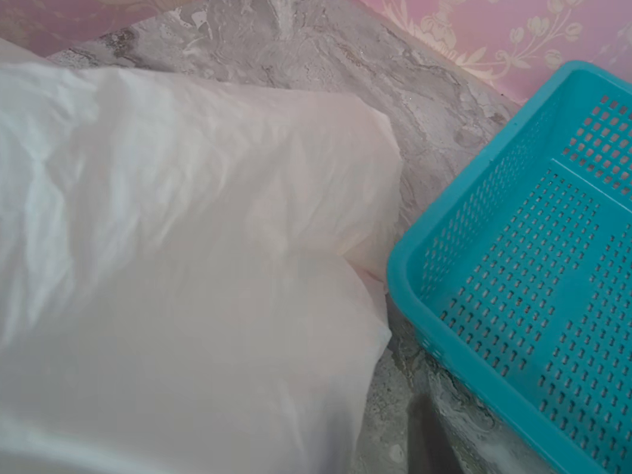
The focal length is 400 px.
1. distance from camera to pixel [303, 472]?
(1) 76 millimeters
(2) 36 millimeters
1
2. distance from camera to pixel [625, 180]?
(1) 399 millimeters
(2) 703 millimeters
1
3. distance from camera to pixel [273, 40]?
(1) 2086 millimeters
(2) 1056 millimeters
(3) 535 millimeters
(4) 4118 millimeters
3
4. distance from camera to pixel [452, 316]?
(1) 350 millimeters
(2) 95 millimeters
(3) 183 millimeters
1
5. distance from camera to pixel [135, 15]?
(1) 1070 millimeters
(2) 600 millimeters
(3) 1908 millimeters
2
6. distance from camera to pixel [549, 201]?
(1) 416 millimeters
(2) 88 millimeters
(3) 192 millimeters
1
